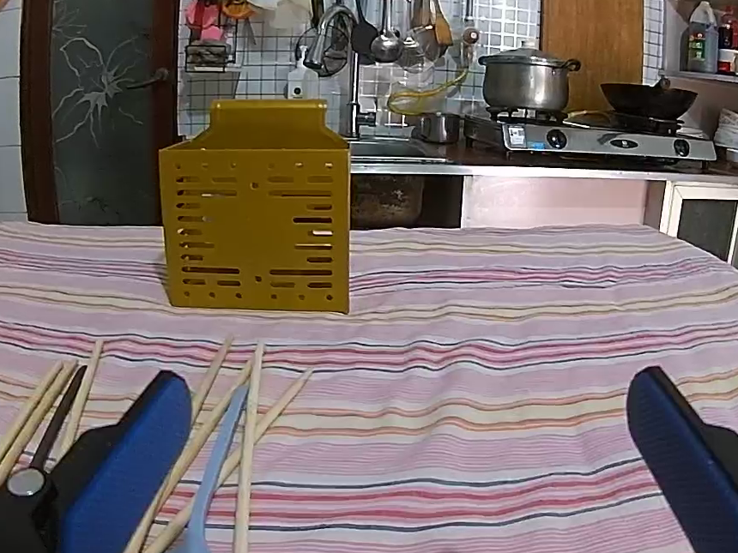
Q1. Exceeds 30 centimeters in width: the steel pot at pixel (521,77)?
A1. no

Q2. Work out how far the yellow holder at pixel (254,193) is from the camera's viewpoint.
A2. about 40 centimeters

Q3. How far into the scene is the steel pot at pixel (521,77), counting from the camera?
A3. about 137 centimeters

